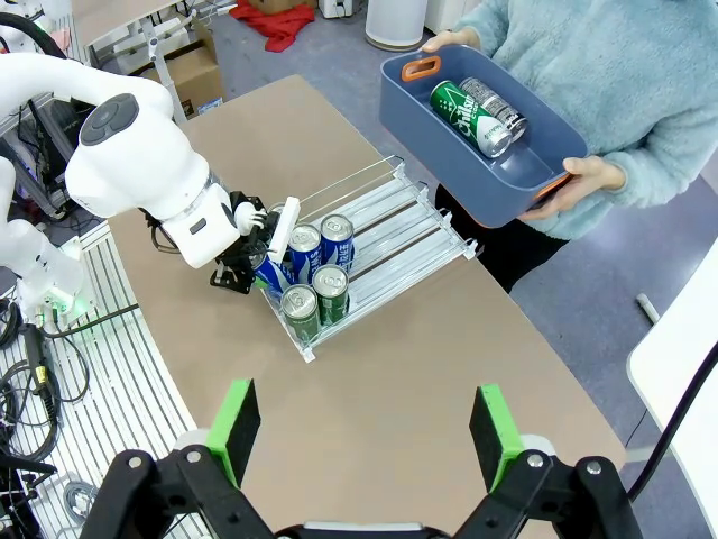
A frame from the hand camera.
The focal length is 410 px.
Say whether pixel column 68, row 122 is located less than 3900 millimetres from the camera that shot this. Yes
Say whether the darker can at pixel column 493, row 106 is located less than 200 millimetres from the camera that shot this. No
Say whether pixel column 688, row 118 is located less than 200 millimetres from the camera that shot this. No
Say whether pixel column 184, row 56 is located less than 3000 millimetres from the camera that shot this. Yes
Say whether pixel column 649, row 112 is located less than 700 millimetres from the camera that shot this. Yes
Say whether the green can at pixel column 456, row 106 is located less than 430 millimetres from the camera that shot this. No
